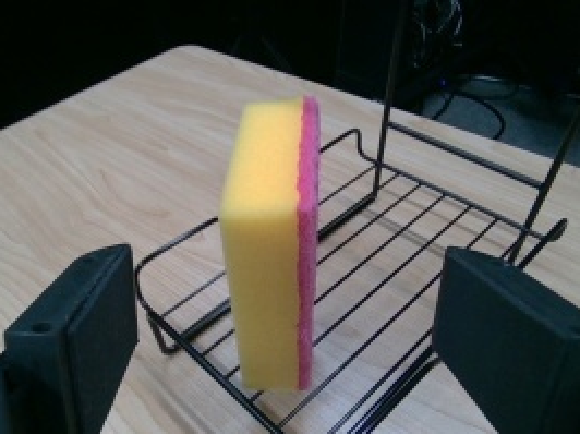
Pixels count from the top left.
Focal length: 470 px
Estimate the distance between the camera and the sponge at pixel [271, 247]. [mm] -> 147 mm.
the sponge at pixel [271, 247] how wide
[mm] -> 29 mm.
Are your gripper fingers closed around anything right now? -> No, my gripper fingers are open and not holding anything.
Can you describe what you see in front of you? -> A yellow sponge with a pink scouring side stands upright on a black wire rack, between my two dark gripper fingers. The rack sits on a light wood-grain table. The background is mostly dark, with some cables visible at the upper right.
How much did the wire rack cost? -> I can't tell from the photo.
